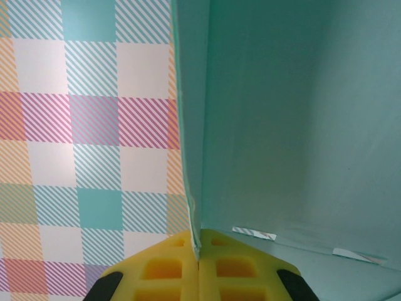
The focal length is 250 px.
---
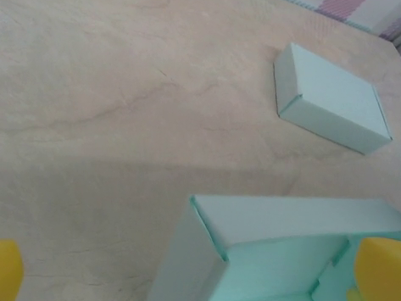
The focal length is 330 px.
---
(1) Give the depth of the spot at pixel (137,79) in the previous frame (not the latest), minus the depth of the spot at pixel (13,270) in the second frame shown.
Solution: 0.323 m.
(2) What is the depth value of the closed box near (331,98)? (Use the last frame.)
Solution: 0.419 m.
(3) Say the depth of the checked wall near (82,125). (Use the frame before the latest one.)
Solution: 0.439 m.
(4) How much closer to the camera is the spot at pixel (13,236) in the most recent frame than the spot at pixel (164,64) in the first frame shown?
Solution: 0.187 m.
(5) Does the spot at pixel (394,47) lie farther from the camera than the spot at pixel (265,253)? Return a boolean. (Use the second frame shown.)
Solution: True
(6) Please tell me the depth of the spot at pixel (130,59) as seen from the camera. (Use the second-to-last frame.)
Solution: 0.406 m.
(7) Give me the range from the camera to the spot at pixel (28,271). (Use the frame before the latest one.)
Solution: 0.532 m.
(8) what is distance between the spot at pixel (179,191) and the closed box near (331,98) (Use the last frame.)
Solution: 0.241 m.
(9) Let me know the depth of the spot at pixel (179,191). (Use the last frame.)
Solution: 0.297 m.
